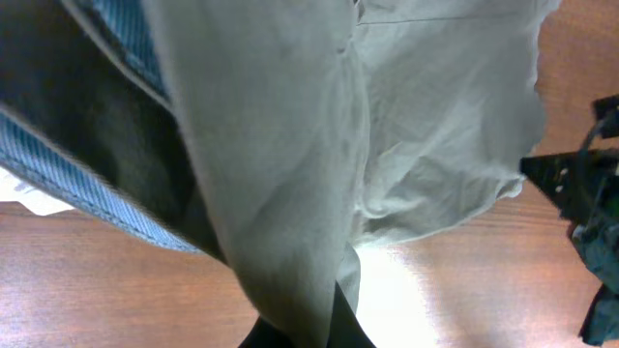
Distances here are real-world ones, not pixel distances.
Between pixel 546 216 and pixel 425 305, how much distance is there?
0.759ft

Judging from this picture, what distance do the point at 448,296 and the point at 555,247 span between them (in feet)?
0.676

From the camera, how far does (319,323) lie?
0.066 meters

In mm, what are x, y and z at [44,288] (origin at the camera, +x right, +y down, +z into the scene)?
(-233, 99, 271)

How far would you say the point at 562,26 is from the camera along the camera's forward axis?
0.391 meters

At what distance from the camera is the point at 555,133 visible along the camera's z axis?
16.92 inches

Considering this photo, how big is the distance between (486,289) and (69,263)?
51.1 cm

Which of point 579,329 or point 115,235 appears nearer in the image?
point 115,235

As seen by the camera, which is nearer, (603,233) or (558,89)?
(558,89)

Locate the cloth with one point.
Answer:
(289, 193)

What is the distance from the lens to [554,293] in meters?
0.512

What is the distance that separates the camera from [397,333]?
1.372 feet

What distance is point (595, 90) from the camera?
0.435 m

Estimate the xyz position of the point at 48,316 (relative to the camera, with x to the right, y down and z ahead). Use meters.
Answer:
(-0.234, 0.127, 0.277)

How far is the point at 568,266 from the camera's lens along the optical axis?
506 millimetres

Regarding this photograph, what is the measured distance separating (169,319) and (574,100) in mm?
573

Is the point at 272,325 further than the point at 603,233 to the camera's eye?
No

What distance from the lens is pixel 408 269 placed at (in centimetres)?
40.0
